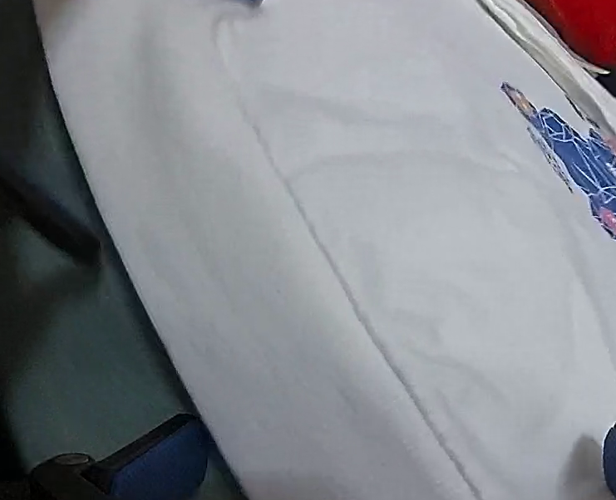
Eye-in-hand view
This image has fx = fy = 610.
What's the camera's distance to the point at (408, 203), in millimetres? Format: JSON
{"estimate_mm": 168}
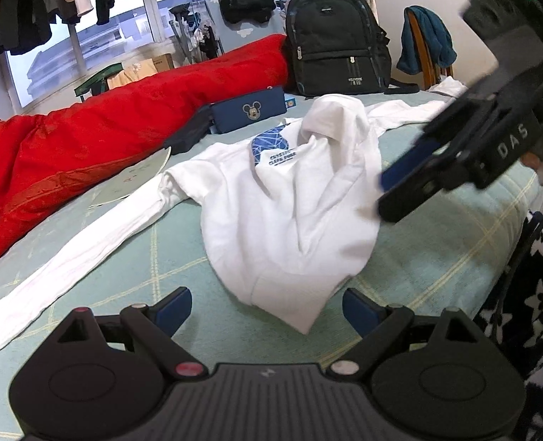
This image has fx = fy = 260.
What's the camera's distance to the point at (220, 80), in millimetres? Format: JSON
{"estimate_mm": 721}
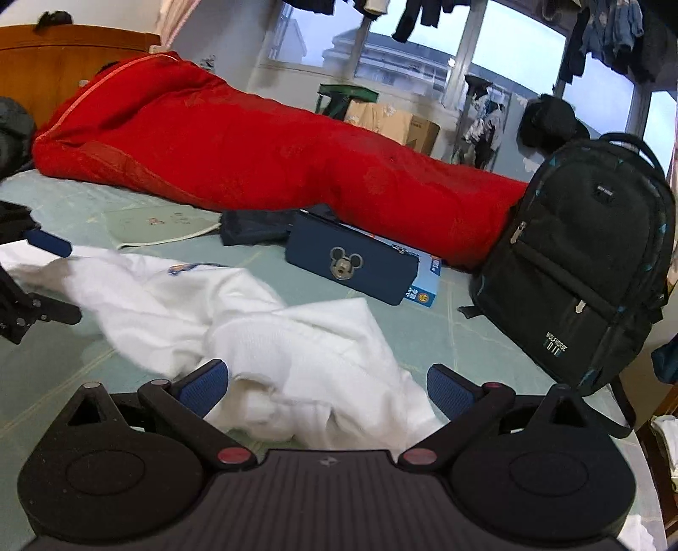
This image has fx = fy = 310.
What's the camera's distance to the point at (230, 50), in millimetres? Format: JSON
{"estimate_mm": 1714}
